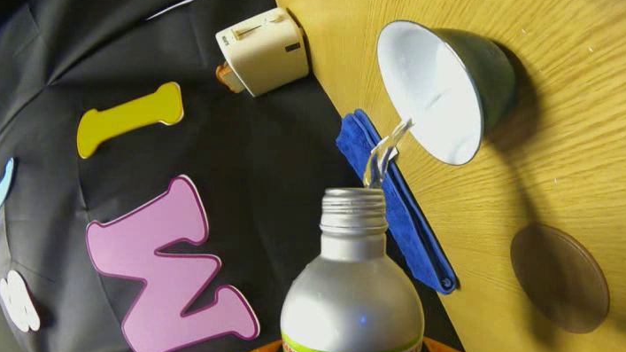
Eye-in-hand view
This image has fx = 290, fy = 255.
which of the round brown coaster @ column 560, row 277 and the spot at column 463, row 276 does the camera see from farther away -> I'd go with the spot at column 463, row 276.
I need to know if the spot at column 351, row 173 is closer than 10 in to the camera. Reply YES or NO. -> NO
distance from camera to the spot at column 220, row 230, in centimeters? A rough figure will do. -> It's roughly 47 cm from the lens.
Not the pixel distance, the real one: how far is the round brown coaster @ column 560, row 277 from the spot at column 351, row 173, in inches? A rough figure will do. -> Roughly 16 in.
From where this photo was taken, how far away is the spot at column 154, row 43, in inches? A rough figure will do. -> Somewhere near 20 in.
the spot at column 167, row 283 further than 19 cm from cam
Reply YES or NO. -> YES
